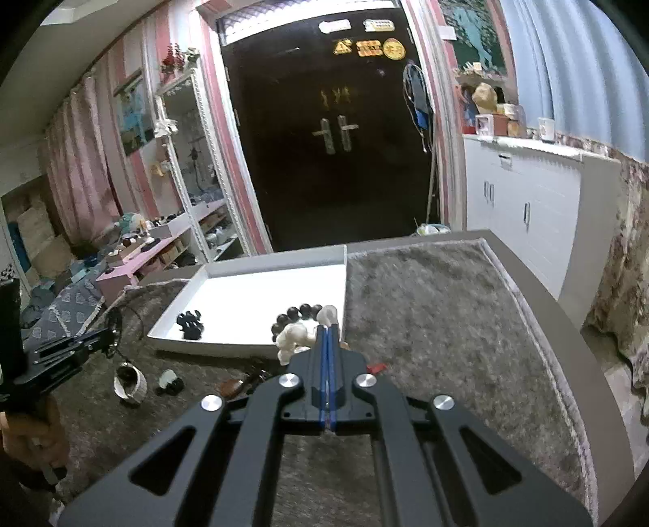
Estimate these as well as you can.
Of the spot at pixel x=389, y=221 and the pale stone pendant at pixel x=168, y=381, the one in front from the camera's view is the pale stone pendant at pixel x=168, y=381.
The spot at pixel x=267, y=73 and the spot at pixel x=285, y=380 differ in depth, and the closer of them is the spot at pixel x=285, y=380.
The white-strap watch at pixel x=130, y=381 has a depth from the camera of 285mm.
